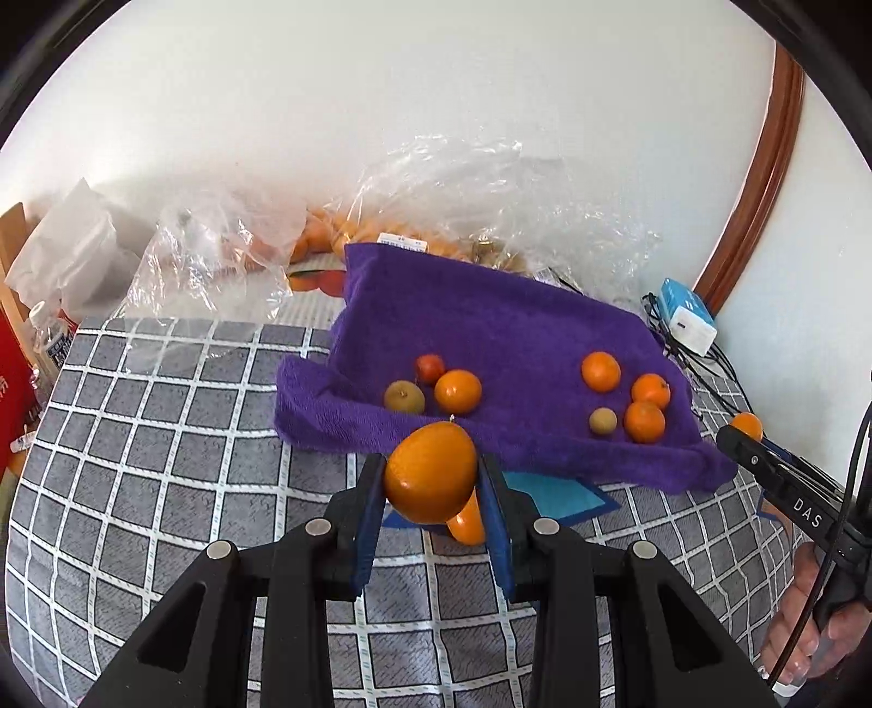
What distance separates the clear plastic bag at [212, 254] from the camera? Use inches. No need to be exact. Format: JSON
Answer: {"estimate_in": 10}
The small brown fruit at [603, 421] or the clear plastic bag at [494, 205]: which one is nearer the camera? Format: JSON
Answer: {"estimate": "small brown fruit"}
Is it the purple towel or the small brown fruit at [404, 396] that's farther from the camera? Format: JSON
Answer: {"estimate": "purple towel"}
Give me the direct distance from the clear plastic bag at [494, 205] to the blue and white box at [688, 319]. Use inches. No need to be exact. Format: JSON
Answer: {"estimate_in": 14}
